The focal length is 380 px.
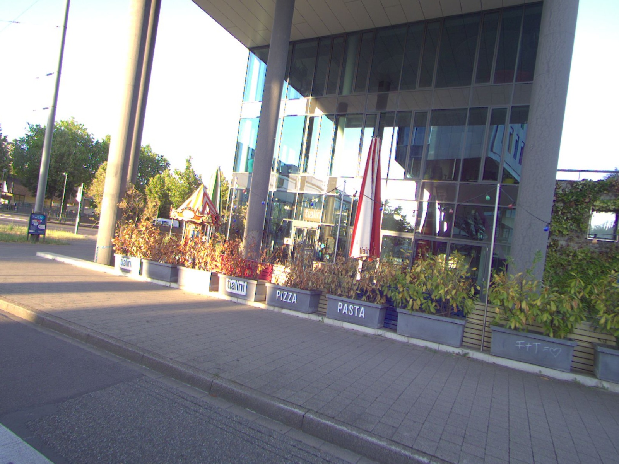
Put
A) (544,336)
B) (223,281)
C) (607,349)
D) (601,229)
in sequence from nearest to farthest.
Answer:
(607,349)
(544,336)
(223,281)
(601,229)

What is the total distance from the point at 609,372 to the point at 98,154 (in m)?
76.6

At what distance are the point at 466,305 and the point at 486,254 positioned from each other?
847 cm

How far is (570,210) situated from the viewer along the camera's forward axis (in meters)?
17.2

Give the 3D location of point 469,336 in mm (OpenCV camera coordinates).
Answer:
(2591, 1632, 6293)

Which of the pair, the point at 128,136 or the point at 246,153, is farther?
the point at 246,153

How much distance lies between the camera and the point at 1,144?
4803 centimetres

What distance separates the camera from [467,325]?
6.10m

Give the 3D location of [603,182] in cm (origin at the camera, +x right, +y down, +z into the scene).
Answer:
(1226, -198, 1663)

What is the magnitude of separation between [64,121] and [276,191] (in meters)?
68.7

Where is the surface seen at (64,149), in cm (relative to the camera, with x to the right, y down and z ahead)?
(-3680, -1188, 5582)

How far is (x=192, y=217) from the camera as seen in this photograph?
11196 mm

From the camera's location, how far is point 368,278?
670 cm

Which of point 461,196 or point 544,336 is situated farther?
point 461,196

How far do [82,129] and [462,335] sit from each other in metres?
80.9

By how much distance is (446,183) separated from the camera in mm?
14607

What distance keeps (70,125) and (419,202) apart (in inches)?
2800

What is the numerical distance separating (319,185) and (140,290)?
10365 mm

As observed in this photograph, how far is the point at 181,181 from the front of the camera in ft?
101

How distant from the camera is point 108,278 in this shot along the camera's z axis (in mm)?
8849

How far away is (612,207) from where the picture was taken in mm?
16383

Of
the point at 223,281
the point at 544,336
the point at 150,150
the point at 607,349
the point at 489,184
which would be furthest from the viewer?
the point at 150,150
